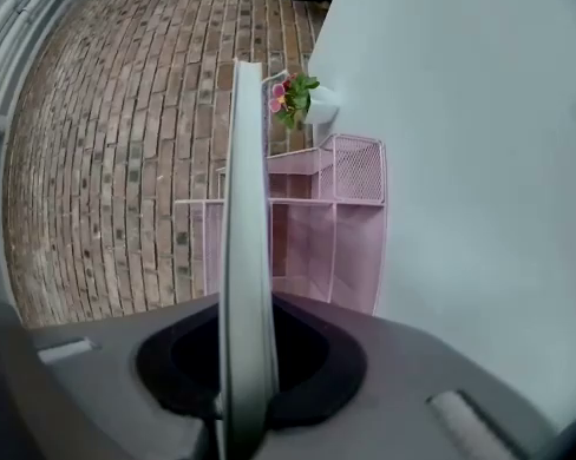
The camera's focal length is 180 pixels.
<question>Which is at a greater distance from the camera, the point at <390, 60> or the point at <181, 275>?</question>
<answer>The point at <181, 275></answer>
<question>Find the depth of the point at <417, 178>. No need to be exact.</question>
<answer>Roughly 18 centimeters</answer>
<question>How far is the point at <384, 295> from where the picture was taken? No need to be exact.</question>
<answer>Roughly 24 centimeters</answer>
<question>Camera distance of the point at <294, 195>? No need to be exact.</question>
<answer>Roughly 51 centimeters</answer>
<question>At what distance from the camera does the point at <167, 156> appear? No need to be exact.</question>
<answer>Roughly 44 centimeters</answer>
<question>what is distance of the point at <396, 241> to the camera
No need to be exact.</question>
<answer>Roughly 22 centimeters</answer>
